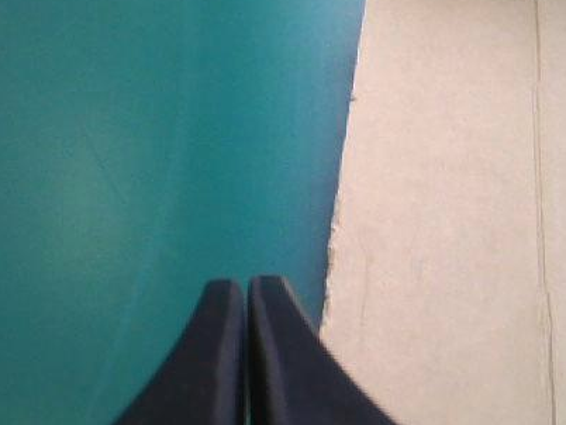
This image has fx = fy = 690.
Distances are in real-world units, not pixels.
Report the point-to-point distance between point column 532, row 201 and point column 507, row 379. 90 mm
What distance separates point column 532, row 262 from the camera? 341 mm
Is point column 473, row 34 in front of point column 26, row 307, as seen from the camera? No
